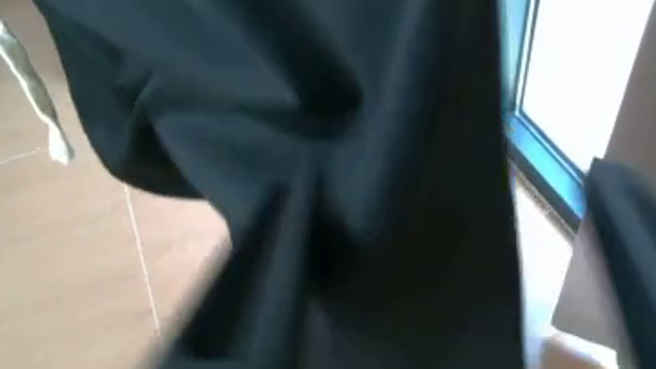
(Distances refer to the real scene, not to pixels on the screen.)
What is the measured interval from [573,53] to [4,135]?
5.073 ft

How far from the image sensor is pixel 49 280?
139.8 cm

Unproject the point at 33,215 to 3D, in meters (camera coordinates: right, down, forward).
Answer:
(-0.710, 0.077, 1.539)

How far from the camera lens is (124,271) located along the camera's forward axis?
1397 mm

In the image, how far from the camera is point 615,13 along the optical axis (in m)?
1.116

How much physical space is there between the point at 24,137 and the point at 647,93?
162.5 cm

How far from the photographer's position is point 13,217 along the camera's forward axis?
1541 millimetres

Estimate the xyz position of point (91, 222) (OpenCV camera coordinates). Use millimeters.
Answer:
(-563, 93, 1509)

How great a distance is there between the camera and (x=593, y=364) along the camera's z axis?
1.149 meters

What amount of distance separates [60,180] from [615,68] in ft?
4.539

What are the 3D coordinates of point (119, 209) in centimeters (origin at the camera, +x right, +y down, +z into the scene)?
(-50.6, 6.4, 153.0)

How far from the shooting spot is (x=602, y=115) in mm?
1255

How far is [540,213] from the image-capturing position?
1441mm

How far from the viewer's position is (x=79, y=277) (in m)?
1.398

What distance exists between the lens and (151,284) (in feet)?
4.475
